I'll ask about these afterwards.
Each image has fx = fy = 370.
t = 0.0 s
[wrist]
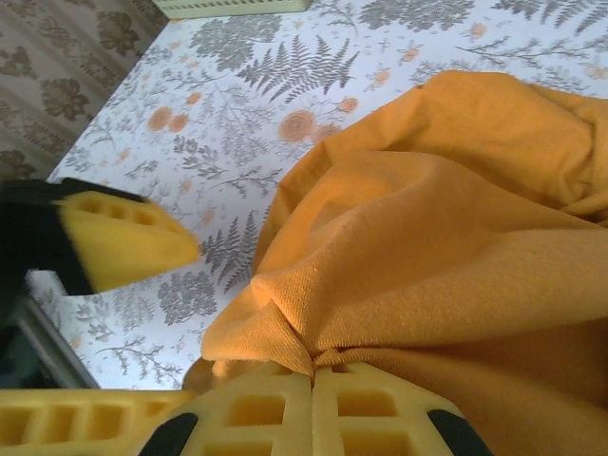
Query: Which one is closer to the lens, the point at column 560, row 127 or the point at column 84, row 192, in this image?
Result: the point at column 84, row 192
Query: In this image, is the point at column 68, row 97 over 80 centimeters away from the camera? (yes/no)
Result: no
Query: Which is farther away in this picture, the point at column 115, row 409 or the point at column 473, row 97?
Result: the point at column 473, row 97
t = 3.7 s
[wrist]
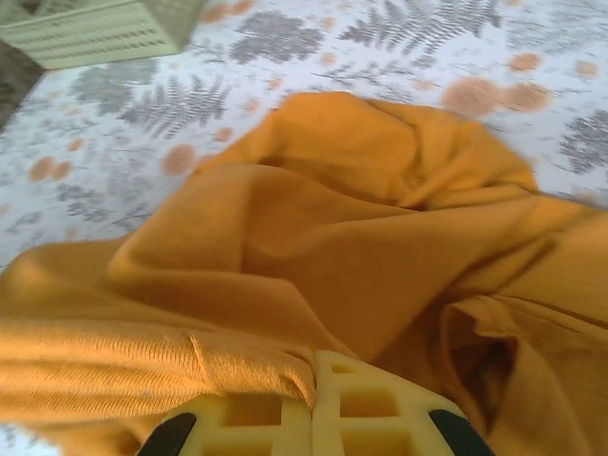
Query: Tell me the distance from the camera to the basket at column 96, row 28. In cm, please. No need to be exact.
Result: approx. 47 centimeters
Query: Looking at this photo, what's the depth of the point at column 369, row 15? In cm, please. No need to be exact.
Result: approx. 40 centimeters
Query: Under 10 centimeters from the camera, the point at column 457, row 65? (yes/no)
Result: no
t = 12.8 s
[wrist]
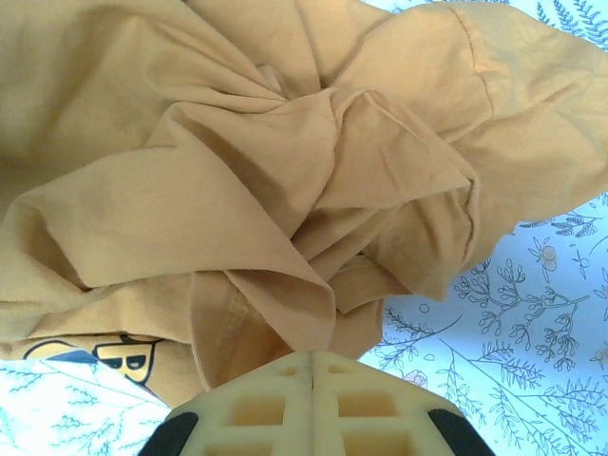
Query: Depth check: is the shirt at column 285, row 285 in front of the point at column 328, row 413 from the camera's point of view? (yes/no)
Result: no
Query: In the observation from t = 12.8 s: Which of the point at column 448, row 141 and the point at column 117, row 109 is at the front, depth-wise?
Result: the point at column 117, row 109
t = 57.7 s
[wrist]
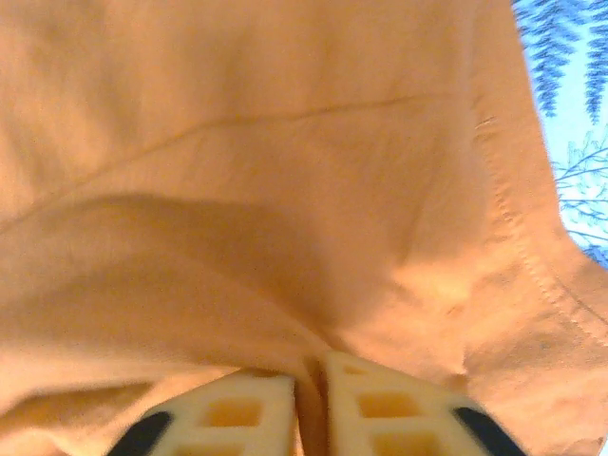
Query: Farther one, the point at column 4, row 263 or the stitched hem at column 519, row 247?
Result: the stitched hem at column 519, row 247
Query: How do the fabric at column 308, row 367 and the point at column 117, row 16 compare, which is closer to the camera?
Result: the fabric at column 308, row 367
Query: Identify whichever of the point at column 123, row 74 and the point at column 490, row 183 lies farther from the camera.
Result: the point at column 490, row 183
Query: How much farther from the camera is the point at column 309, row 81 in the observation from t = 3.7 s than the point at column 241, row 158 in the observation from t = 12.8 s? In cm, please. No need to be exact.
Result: 23 centimeters
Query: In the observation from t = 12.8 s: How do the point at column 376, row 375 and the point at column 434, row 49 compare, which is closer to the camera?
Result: the point at column 376, row 375
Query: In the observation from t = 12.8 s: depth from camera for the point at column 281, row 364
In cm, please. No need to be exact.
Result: approx. 8 centimeters
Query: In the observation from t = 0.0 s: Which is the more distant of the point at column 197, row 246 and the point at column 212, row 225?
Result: the point at column 212, row 225
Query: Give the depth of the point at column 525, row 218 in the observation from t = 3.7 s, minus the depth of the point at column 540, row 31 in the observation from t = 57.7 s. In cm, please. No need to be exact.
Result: 9 centimeters
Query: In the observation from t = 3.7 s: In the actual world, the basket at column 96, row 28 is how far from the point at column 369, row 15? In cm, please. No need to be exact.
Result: approx. 34 centimeters
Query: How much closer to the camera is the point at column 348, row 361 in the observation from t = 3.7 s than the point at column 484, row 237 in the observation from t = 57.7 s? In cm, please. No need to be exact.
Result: 5 centimeters
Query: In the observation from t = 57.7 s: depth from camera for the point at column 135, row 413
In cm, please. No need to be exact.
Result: approx. 11 centimeters
